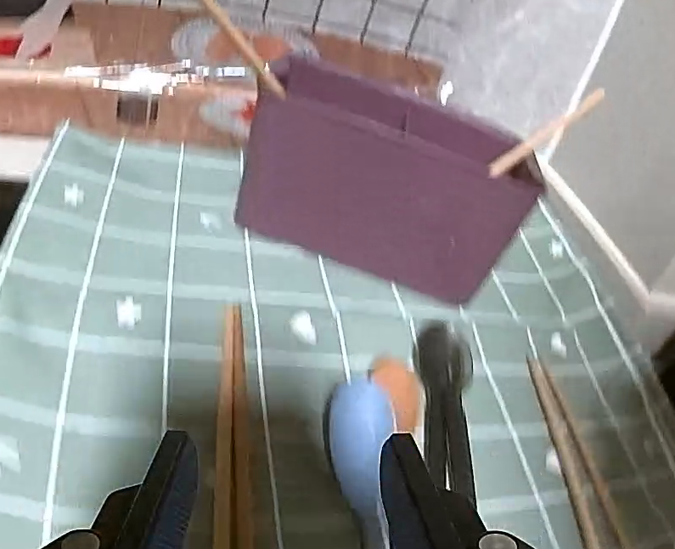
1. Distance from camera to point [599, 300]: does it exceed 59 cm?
no
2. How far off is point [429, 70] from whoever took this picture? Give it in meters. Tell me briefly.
The range from the camera to point [429, 70] is 0.423 m.
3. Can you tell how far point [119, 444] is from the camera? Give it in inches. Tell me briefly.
In this image, the depth of point [119, 444] is roughly 8.3 in.
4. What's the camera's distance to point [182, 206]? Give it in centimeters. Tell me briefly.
Point [182, 206] sits 35.6 cm from the camera.
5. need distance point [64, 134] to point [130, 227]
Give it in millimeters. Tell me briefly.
From point [64, 134] to point [130, 227] it is 113 mm.
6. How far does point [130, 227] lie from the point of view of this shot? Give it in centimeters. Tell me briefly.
Point [130, 227] lies at roughly 32.0 cm from the camera.
